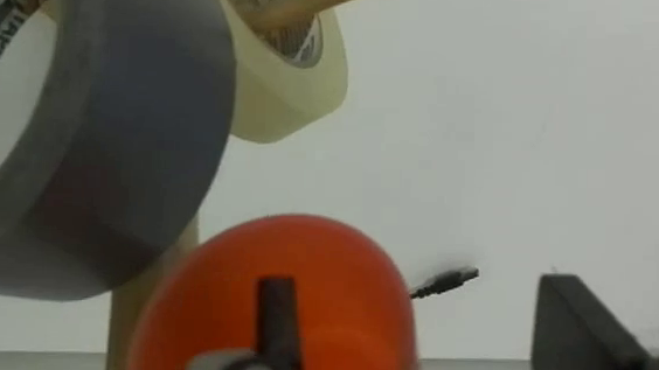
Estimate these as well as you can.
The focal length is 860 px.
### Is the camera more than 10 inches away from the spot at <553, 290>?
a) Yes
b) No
b

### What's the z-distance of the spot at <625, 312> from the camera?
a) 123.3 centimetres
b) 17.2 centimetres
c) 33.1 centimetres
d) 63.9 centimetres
d

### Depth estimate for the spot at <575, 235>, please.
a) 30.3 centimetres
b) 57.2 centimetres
b

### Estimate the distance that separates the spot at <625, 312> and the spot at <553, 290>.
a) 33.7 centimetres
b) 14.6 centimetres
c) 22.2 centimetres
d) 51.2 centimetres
d

